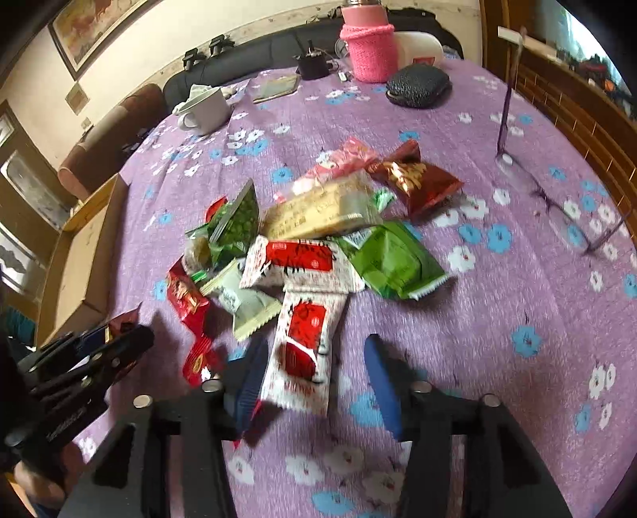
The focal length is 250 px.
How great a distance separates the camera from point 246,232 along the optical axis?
6.52 inches

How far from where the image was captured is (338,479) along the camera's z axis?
9.7 cm

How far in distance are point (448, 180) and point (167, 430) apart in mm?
207

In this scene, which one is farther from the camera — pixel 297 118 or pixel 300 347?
pixel 297 118

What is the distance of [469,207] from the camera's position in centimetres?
15.4

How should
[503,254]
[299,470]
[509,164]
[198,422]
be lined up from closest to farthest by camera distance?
[198,422], [299,470], [503,254], [509,164]

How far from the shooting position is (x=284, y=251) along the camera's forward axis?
150 mm

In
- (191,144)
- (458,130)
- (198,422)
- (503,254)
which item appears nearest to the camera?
(198,422)

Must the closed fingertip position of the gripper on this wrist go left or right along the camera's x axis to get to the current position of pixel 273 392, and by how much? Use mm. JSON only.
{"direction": "left", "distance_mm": 24}

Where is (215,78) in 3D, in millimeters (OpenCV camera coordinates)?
(-591, -1173, 1019)

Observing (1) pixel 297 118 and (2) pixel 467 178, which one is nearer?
(2) pixel 467 178

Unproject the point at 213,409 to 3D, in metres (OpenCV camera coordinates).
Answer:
(-0.033, 0.044, 0.066)

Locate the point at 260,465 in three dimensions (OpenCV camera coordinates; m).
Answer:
(-0.032, 0.111, 0.108)

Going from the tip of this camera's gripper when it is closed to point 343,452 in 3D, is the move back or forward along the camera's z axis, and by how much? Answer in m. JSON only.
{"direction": "back", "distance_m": 0.025}

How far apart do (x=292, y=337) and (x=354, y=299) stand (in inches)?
1.71

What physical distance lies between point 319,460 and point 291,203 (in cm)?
16.8

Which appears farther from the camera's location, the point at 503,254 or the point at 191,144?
the point at 191,144

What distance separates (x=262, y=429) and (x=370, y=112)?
0.329 m

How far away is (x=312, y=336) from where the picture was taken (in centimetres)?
13.2

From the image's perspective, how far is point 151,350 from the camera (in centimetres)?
16.2

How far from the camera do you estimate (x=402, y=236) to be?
0.125 meters

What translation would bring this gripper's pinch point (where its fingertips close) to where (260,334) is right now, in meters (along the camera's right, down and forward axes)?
(-0.036, 0.001, 0.021)

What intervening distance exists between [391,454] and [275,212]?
0.177 metres

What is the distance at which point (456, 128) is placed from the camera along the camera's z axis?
0.198m

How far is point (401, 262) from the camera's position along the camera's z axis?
11.9cm

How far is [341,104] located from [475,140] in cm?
18.1

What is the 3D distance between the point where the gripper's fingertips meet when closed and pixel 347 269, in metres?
0.048
